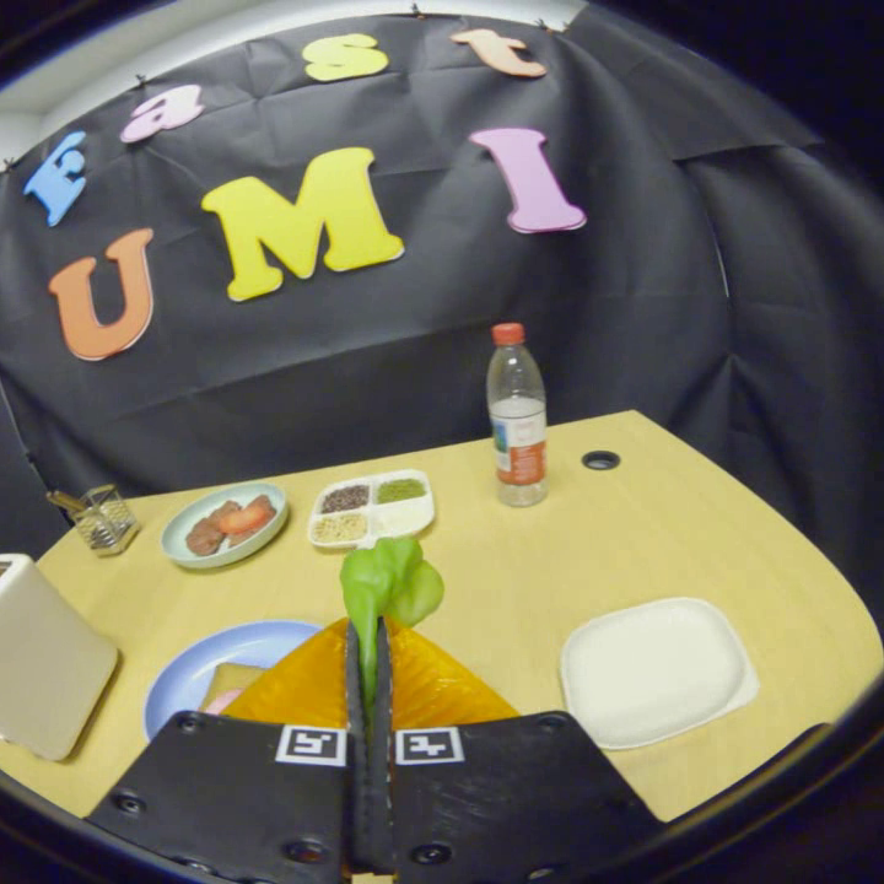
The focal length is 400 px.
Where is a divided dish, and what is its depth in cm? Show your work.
Position in the image: (373, 507)
Endpoints: (308, 522), (434, 499)
Size in the image = sqrt((434 - 308)**2 + (522 - 499)**2) = 128 px
Physical size ~ 16.7 cm
Distance = focal length * physical size / size in the image = 400 * 16.7 / 128 = 52.2 cm
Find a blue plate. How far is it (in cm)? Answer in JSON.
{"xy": [201, 670], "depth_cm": 27.0}
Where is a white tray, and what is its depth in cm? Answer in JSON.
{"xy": [653, 670], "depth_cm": 18.4}
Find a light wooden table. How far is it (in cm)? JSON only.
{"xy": [570, 565], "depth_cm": 33.5}
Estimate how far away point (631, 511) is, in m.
0.380
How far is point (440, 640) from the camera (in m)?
0.293
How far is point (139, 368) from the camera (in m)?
0.741
